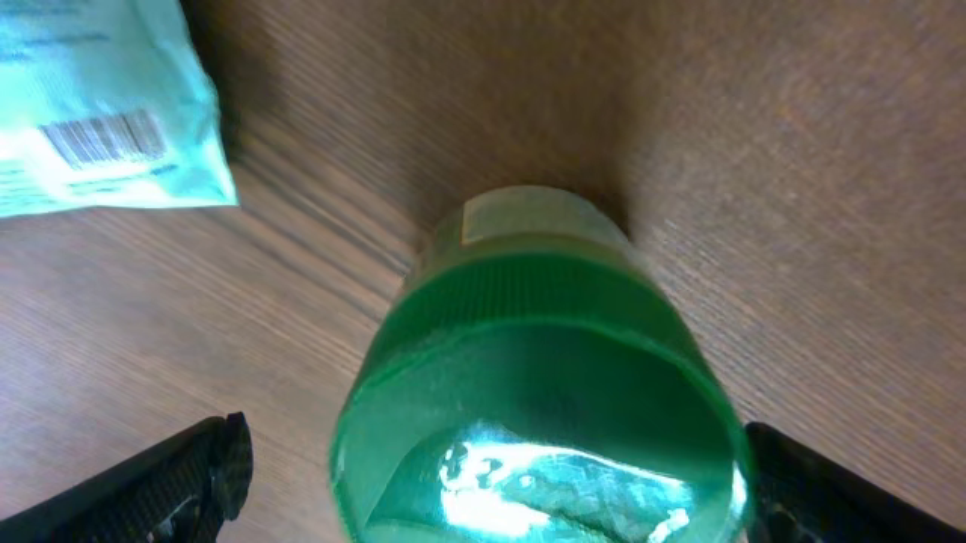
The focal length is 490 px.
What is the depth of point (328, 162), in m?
0.145
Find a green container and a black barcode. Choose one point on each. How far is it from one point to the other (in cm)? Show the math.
Green container: pixel (541, 427), depth ≈ 7.6 cm
Black barcode: pixel (118, 138), depth ≈ 12.1 cm
Offset in the image plane ≈ 11.5 cm
Depth offset = 12.1 − 7.6 = 4.5 cm
Total distance = √(offset in the image plane² + depth offset²) = √(11.5² + 4.5²) = 12.3 cm
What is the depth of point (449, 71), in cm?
13.4
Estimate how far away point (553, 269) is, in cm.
8.8
